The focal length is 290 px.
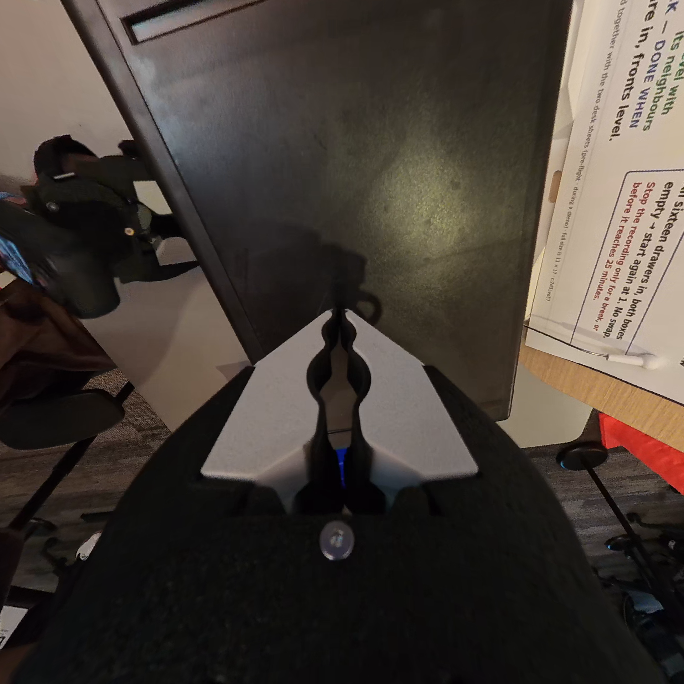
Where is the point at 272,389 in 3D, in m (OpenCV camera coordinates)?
(-0.021, 0.014, 0.086)

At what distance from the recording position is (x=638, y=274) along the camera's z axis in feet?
0.596

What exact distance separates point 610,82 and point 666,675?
390.0cm

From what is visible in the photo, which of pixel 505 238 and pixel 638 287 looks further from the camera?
pixel 638 287

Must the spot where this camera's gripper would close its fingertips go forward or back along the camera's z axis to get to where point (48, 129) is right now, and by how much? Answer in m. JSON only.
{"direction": "forward", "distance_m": 0.126}

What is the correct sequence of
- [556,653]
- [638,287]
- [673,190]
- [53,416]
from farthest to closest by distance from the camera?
1. [53,416]
2. [638,287]
3. [673,190]
4. [556,653]

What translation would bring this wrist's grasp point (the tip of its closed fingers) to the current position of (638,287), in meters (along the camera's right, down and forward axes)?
(0.192, -0.020, 0.033)

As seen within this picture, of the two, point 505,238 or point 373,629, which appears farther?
point 505,238

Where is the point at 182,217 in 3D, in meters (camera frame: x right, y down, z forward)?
(-0.070, -0.054, 0.126)

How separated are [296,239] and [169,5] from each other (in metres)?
0.079

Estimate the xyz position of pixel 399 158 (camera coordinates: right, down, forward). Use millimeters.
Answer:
(23, -73, 115)

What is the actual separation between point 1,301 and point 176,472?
1.683 ft

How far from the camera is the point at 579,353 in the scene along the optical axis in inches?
9.22

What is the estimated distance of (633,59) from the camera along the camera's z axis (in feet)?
0.477

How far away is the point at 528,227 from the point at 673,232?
10.7 centimetres

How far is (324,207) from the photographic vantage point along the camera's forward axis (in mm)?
124

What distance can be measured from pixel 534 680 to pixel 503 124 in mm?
150

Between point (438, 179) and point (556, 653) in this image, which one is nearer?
point (556, 653)

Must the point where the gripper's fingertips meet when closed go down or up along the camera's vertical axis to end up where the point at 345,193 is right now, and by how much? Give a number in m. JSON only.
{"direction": "up", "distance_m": 0.047}

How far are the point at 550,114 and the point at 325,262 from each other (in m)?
0.103

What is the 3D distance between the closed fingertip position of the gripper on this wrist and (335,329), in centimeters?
2.9

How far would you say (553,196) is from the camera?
0.202 meters

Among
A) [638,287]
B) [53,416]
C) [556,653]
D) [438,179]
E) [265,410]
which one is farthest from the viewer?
[53,416]

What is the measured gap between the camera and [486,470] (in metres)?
0.064

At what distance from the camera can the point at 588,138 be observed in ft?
0.565

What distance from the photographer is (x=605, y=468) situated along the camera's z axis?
68.17 inches

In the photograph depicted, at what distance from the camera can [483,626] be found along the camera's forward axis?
40mm
